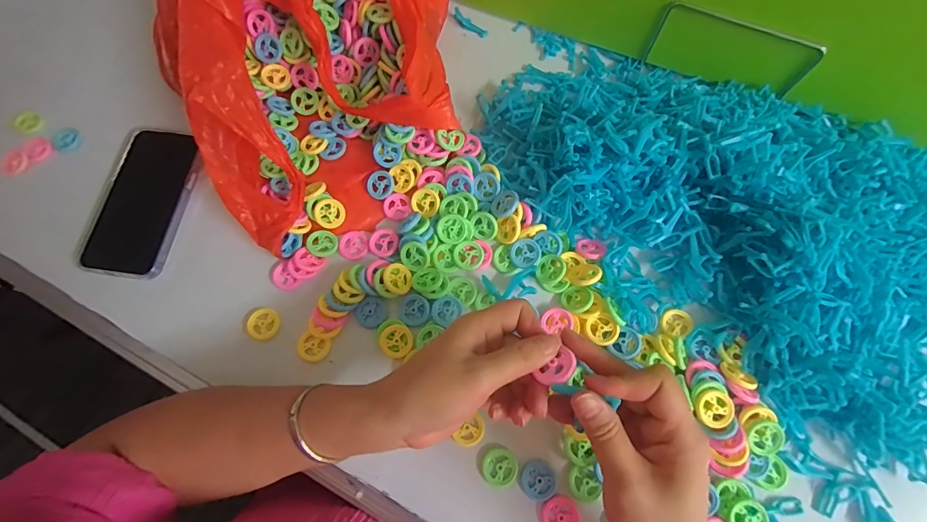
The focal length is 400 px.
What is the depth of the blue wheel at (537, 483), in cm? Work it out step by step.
Edge pixels: (537, 459), (537, 501)
Actual span parallel to the image plane ≈ 3.5 cm
Span in pixels = 501 - 459 = 42 px
Depth = focal length · actual span / span in pixels = 400 · 3.5 / 42 = 33.3 cm
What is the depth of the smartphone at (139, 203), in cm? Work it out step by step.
Edge pixels: (172, 131), (115, 274)
Actual span parallel to the image plane ≈ 15.8 cm
Span in pixels = √((172 - 115)² + (274 - 131)²) = 154 px
Depth = focal length · actual span / span in pixels = 400 · 15.8 / 154 = 41.0 cm
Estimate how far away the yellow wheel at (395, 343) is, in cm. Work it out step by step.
Edge pixels: (396, 322), (396, 359)
Actual span parallel to the image plane ≈ 3.3 cm
Span in pixels = 359 - 322 = 37 px
Depth = focal length · actual span / span in pixels = 400 · 3.3 / 37 = 35.7 cm
